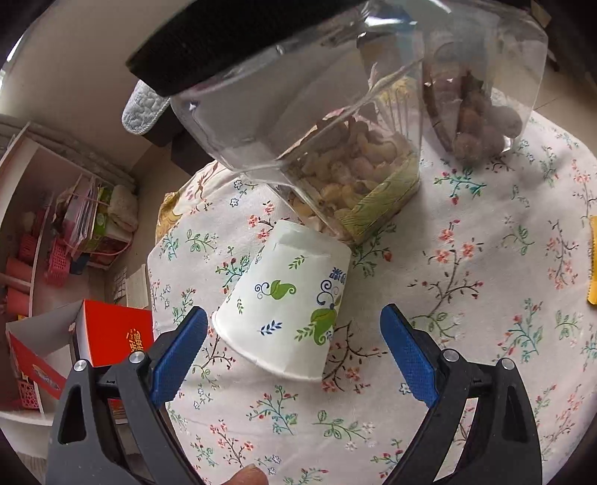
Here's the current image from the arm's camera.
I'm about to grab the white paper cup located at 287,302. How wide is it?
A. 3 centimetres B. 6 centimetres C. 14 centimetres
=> B
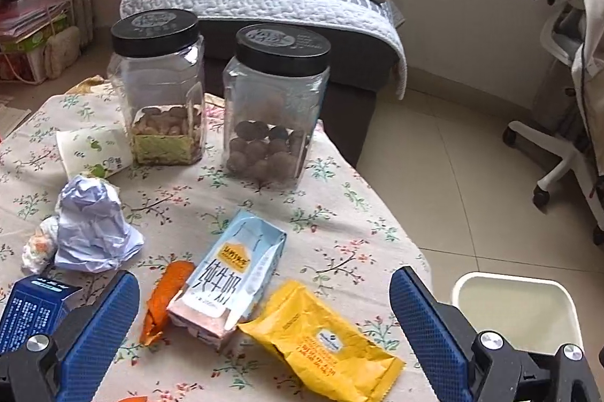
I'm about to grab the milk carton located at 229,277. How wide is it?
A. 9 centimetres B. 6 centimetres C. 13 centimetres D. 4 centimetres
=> B
